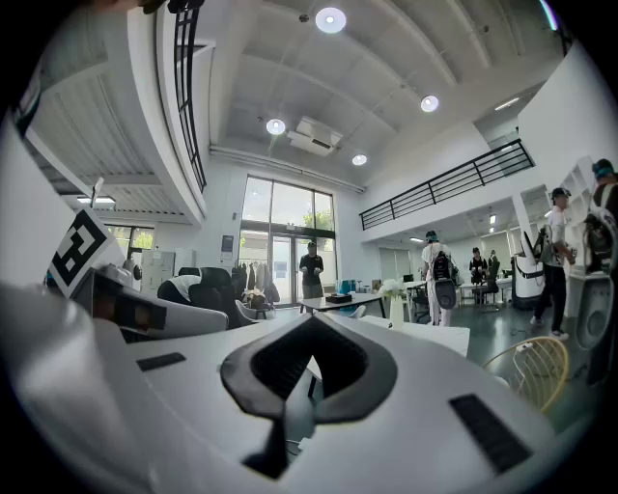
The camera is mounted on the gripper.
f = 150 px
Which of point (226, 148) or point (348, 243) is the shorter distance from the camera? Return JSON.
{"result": "point (226, 148)"}
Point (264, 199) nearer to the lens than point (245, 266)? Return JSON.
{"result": false}
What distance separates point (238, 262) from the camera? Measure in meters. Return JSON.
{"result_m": 3.71}
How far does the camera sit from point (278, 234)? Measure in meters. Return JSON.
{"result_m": 4.55}
